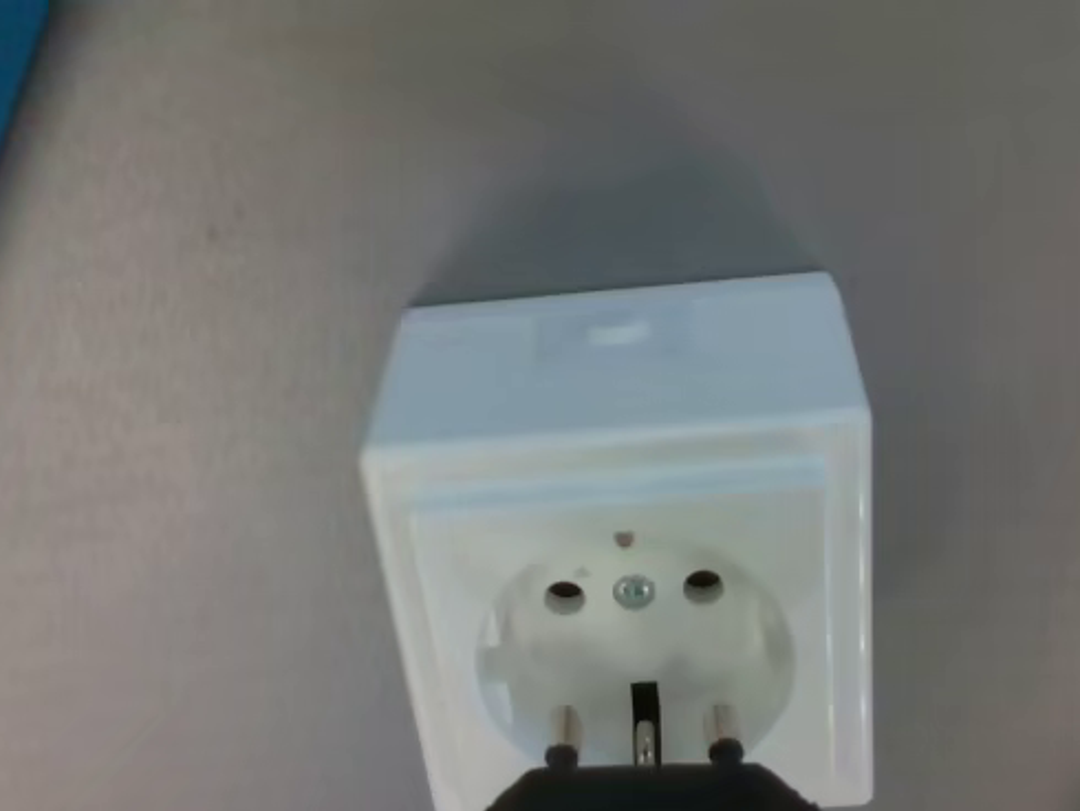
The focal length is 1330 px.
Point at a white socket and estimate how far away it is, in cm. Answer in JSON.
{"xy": [616, 446], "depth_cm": 15.4}
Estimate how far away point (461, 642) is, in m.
0.16
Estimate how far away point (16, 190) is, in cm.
18.6
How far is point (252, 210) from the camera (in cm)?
18.8
